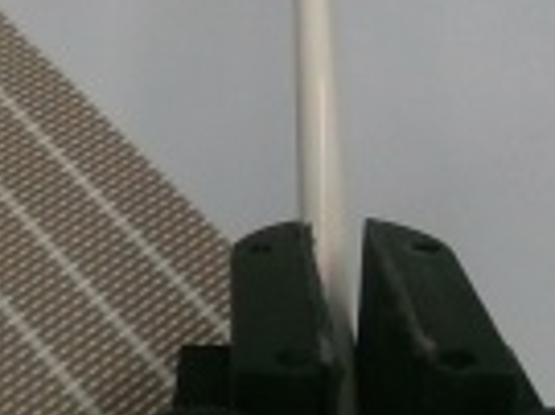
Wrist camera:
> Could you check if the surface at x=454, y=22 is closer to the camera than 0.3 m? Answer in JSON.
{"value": true}
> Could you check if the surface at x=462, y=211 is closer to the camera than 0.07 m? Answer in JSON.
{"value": false}
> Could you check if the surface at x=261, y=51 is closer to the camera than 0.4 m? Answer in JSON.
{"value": true}
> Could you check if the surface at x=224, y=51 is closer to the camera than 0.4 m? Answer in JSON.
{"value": true}
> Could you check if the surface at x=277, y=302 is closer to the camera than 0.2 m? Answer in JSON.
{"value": true}
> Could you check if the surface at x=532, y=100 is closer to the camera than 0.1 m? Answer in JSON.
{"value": false}
